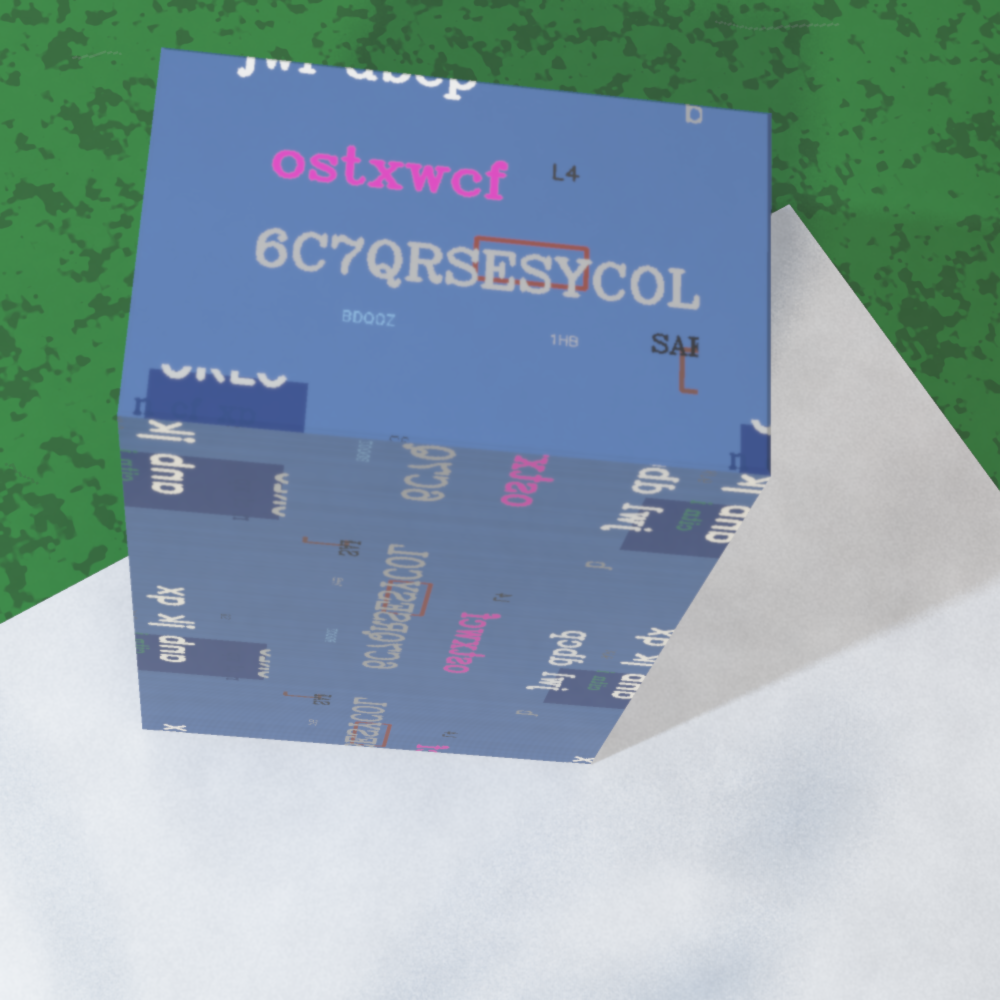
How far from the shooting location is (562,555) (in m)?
0.359

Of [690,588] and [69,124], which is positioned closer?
[690,588]

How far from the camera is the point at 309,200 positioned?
331mm

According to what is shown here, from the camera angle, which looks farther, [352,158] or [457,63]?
[457,63]

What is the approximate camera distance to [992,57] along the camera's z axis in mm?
554

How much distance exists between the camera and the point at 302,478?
1.096ft

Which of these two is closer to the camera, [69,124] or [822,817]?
[822,817]

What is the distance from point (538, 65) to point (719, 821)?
186mm

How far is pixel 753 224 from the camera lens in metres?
0.339

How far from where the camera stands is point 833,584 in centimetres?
49.6

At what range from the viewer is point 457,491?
1.102 feet

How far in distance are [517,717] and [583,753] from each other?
28 mm

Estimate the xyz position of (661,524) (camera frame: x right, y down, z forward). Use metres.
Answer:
(0.025, 0.004, 0.345)

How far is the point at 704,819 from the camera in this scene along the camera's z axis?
47.3 centimetres

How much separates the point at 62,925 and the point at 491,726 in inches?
3.70

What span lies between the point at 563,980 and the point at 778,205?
7.48 inches

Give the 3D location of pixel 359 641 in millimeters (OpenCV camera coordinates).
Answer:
(-25, 25, 404)

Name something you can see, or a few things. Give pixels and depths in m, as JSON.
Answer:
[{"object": "box", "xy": [433, 400], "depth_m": 0.322}]
